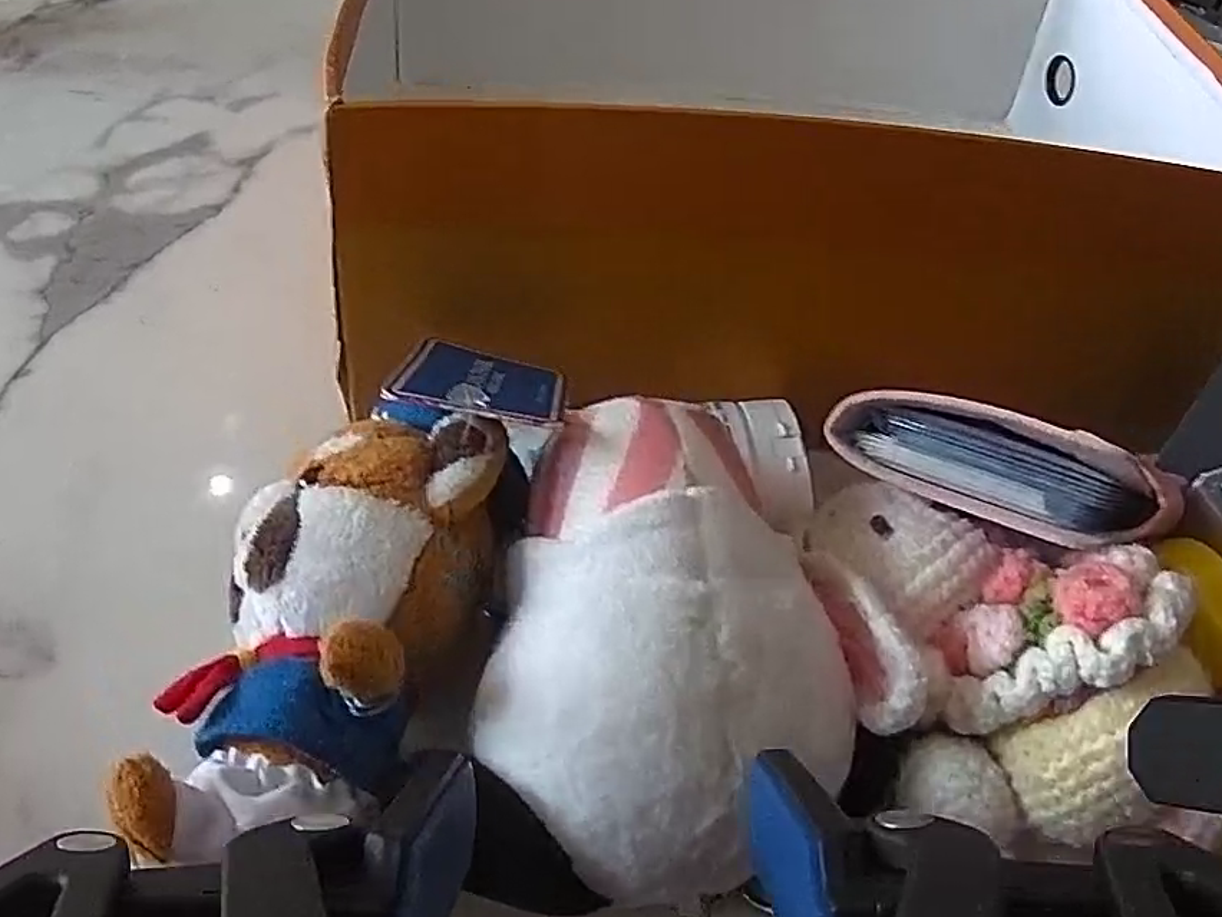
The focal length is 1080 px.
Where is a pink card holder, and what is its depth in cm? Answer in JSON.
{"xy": [1053, 485], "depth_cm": 22.5}
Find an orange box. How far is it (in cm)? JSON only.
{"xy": [663, 122], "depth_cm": 23.3}
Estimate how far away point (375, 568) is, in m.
0.210
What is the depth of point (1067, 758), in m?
0.204
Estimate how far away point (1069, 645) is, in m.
0.201
